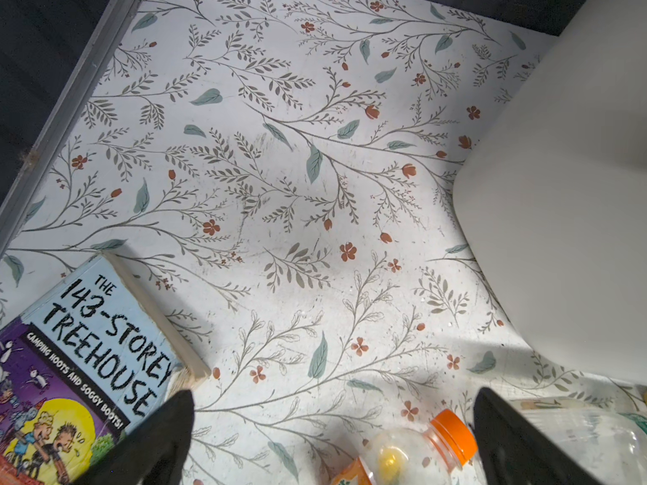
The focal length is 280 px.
Which of the point at (372, 174) or the point at (201, 449) is the shorter distance from the camera? Answer: the point at (201, 449)
Please tell me the depth of the point at (495, 453) as seen from the camera. (Unit: meters) Answer: 0.081 m
depth of the point at (78, 401)
(Unit: meters) Answer: 0.198 m
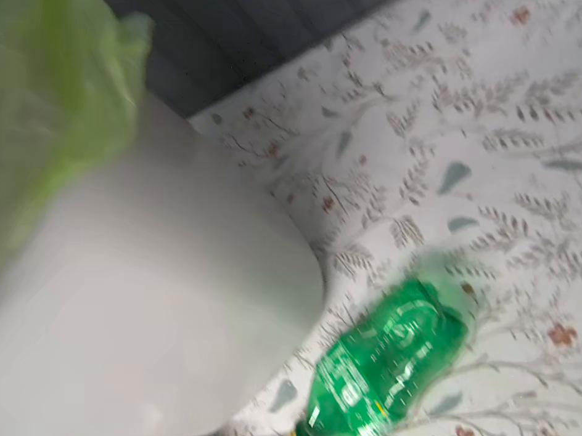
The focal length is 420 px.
Which of the point at (505, 341) or the point at (190, 48) is the shorter distance from the camera? Answer: the point at (505, 341)
Please tell me the depth of the point at (46, 149) as seen from the camera. (Unit: meters) Answer: 0.152 m
depth of the point at (237, 139)
(Unit: meters) Answer: 0.513 m
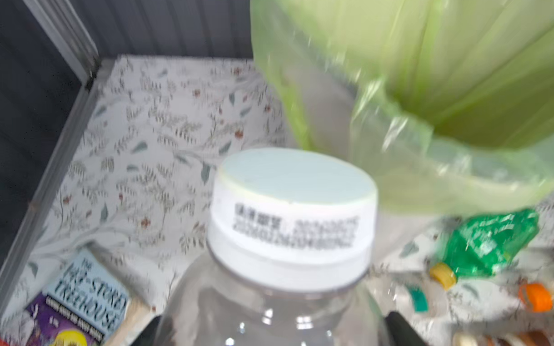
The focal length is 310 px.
Which of the point at (466, 173) or the point at (227, 8) is the shorter distance from the camera? Answer: the point at (466, 173)
Please tell me the depth of the point at (256, 60) as seen from the camera. (Unit: meters) Answer: 0.254 m
depth of the point at (118, 303)
(Unit: meters) Answer: 0.386 m
